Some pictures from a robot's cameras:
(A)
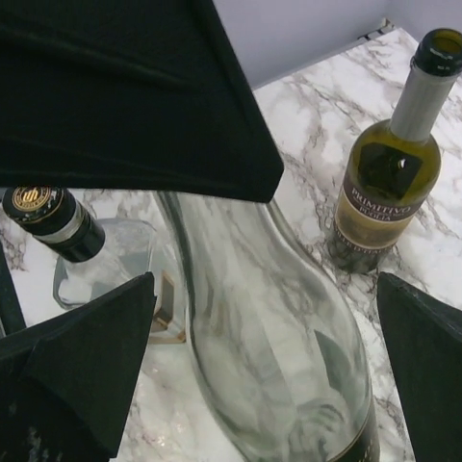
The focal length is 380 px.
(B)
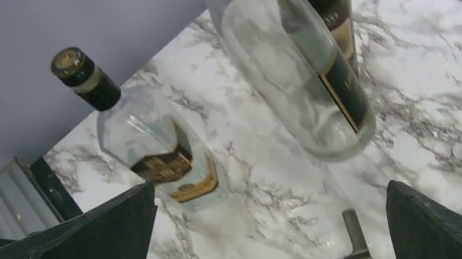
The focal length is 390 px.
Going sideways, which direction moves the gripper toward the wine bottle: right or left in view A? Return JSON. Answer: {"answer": "right"}
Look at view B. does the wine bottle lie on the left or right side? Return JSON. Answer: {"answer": "left"}
